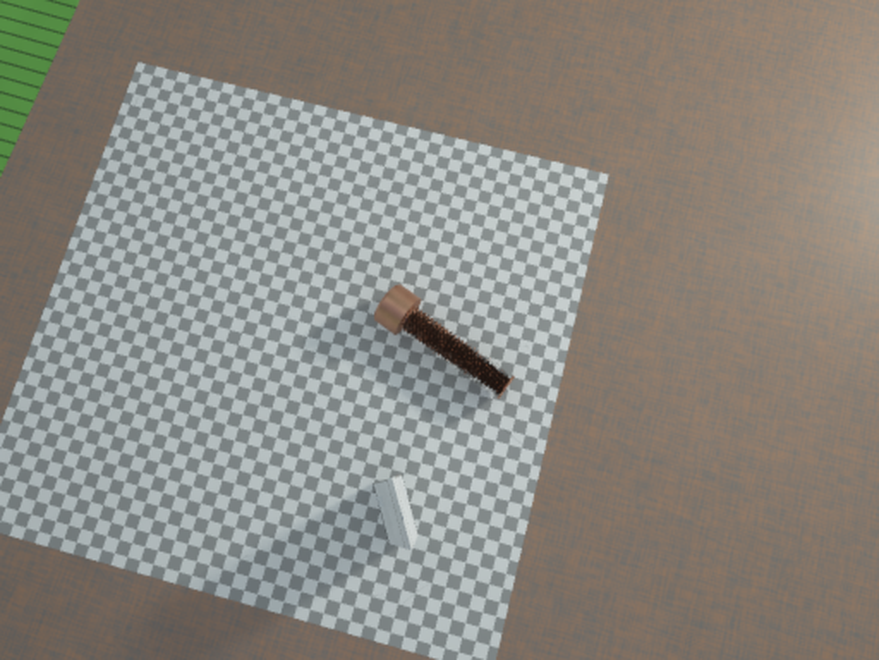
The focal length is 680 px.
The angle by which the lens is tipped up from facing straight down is 11°.
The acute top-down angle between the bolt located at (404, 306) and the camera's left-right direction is 36°.
